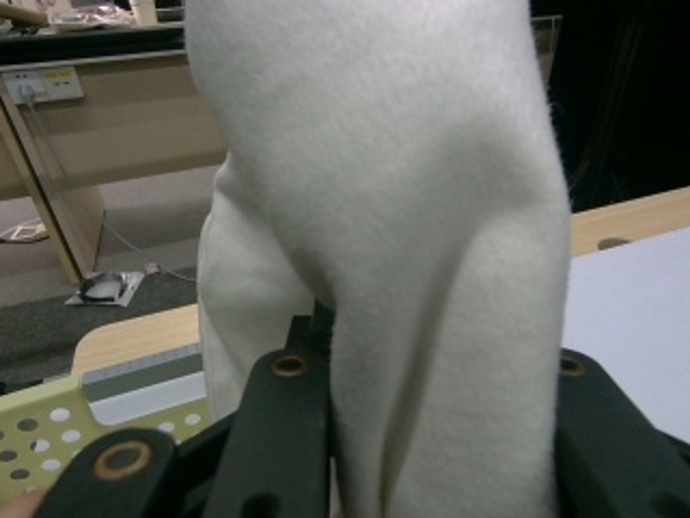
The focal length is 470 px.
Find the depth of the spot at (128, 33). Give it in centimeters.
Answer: 117.7cm
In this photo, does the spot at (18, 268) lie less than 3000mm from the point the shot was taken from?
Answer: yes
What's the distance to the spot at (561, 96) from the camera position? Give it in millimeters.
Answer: 1407mm
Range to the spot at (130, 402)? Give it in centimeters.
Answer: 26.9cm
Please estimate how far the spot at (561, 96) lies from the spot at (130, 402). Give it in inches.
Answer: 59.0in
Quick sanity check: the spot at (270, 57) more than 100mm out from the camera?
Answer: no
